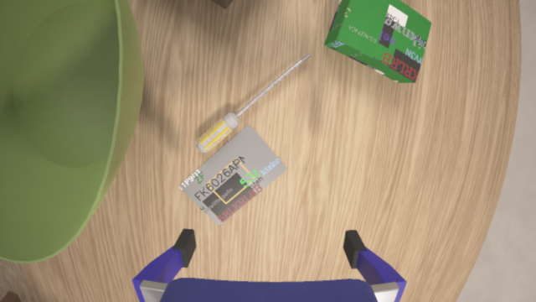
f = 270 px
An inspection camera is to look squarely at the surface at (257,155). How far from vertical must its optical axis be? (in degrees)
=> ~0°
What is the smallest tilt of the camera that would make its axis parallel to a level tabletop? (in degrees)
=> ~75°
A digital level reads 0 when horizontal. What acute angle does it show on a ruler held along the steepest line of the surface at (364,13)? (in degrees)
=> ~0°
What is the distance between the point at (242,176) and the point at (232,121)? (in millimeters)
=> ~53 millimeters
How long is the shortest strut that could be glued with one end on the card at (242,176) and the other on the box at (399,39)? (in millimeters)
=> ~97 millimeters
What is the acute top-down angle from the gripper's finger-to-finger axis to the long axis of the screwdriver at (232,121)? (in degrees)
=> ~40°
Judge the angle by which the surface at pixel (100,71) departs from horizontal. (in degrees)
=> ~0°
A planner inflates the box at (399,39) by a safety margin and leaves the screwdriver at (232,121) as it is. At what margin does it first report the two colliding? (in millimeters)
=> ~18 millimeters
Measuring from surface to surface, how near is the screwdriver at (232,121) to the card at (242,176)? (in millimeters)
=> ~8 millimeters
